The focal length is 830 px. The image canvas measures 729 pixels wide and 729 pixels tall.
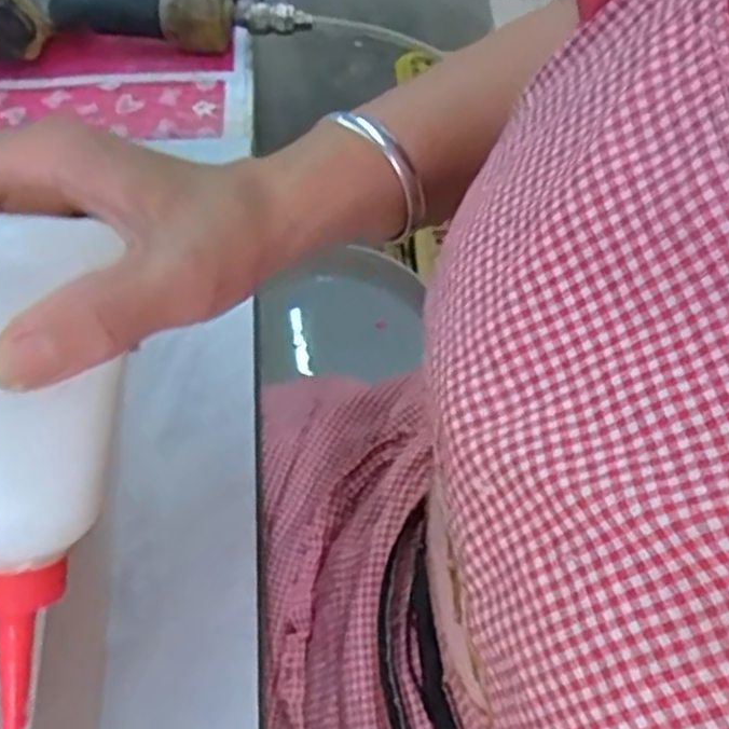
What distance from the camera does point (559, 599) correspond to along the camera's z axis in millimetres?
188

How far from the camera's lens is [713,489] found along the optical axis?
6.45 inches

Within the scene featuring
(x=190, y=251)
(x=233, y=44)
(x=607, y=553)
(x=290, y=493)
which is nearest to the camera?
(x=607, y=553)

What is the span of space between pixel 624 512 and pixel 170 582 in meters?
0.266

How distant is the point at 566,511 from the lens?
0.612 feet

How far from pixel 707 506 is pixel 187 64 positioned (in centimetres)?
55.2

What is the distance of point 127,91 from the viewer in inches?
23.41

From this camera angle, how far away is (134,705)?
36.0cm

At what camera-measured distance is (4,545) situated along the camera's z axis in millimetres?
246

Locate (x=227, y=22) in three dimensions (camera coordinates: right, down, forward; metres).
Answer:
(-0.101, -0.252, 0.594)

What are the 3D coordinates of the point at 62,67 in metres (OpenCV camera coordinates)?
(-0.222, -0.218, 0.598)

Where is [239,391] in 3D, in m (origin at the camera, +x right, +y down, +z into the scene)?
(-0.064, 0.014, 0.431)

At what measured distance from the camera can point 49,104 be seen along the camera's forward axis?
1.938ft

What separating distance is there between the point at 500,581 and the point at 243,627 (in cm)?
20.0

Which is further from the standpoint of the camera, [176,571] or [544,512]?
[176,571]

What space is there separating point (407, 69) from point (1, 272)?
1.078 m

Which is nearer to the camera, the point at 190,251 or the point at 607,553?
the point at 607,553

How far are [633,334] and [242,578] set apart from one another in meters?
0.253

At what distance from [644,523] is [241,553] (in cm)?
26.1

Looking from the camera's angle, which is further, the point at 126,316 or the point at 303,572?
the point at 303,572

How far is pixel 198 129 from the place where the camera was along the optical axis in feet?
1.864

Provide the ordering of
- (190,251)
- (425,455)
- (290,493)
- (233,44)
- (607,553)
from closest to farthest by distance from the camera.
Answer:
(607,553), (190,251), (425,455), (290,493), (233,44)

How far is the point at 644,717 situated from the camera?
0.546ft
